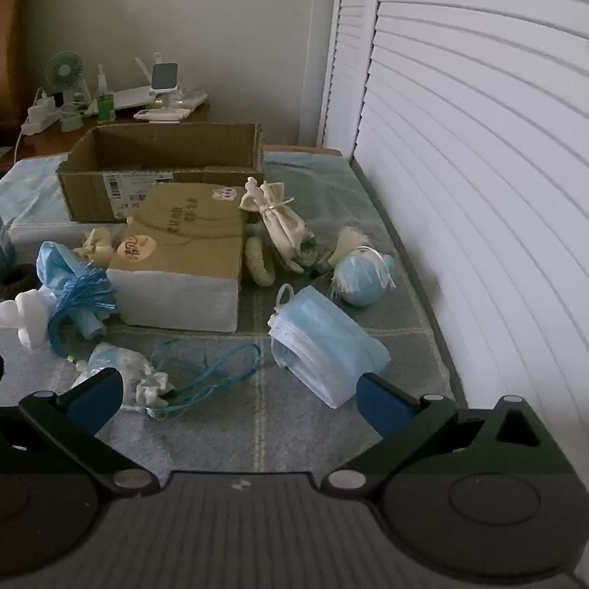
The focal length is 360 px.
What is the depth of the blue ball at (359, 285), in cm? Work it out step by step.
Physical size ≈ 4.7 cm
Edge pixels: (354, 306), (368, 250)
Size in the image = √((368 − 354)² + (306 − 250)²) = 58 px
Depth = focal length × physical size ÷ size in the image = 360 × 4.7 ÷ 58 = 29.2 cm
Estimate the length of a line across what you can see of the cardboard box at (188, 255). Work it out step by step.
Physical size ≈ 9.2 cm
Edge pixels: (118, 250), (241, 260)
Size in the image = √((241 − 118)² + (260 − 250)²) = 123 px
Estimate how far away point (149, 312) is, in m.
0.270
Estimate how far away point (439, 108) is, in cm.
28.4
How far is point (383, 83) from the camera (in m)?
0.417
